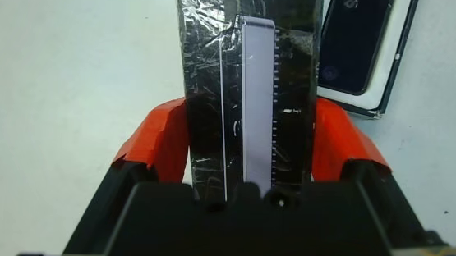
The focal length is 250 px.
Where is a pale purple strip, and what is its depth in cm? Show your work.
Position in the image: (259, 98)
Edges: (241, 105), (273, 105)
Span in pixels = 273 - 241 = 32 px
Real span ~ 1.3 cm
Depth = focal length * real span / span in pixels = 250 * 1.3 / 32 = 10.2 cm
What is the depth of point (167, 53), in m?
0.167
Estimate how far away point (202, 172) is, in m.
0.118
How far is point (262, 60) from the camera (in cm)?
10.0
